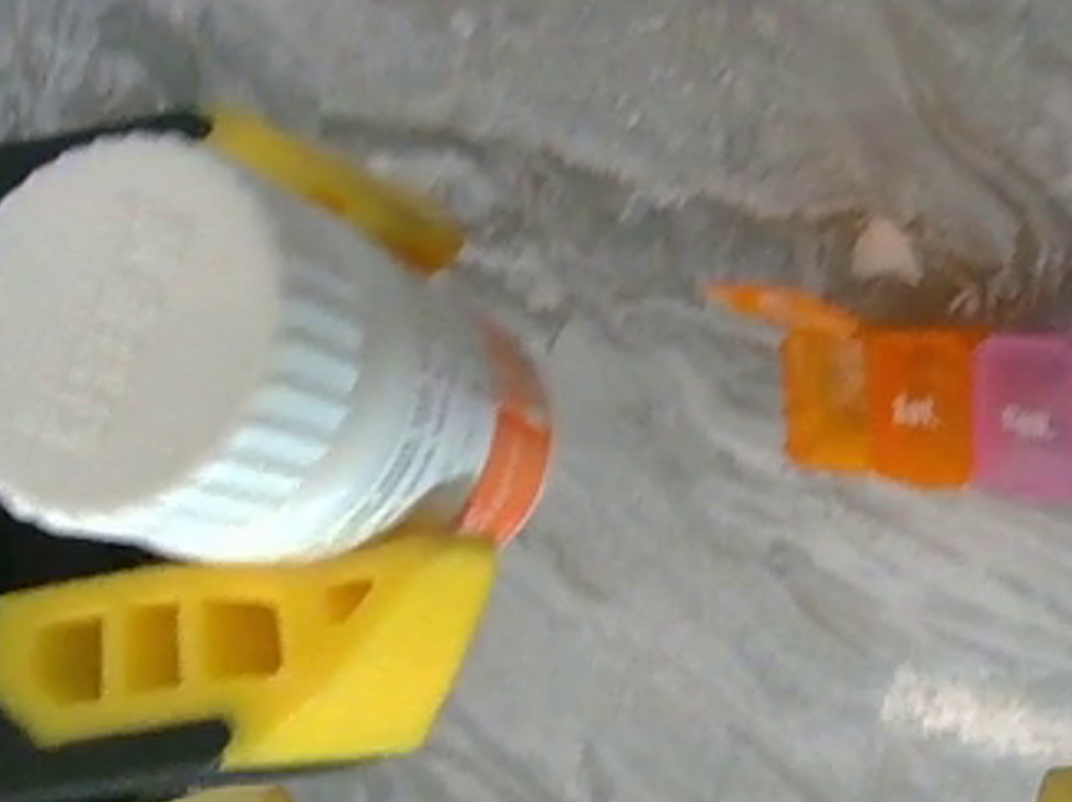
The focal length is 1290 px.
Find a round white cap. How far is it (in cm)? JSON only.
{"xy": [156, 320], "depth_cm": 12.8}
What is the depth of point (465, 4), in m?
0.445
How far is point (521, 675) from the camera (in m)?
0.481
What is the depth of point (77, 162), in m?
0.134
